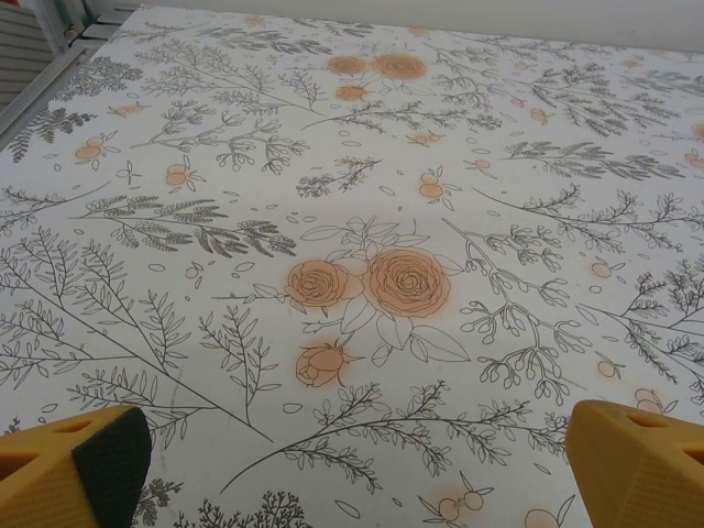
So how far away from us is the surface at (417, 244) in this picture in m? 0.215
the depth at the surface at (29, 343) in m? 0.171
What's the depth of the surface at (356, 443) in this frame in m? 0.154
